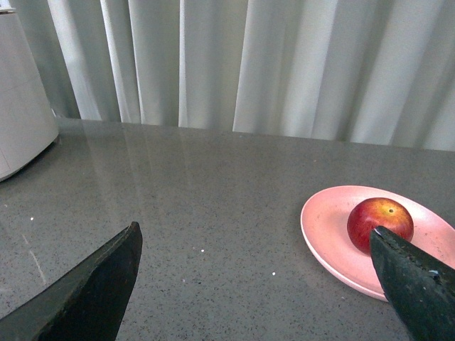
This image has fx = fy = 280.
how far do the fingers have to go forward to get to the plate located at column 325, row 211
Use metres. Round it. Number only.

0.30

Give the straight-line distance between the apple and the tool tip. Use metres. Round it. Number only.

0.33

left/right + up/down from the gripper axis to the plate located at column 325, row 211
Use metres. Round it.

right by 0.15, down by 0.22

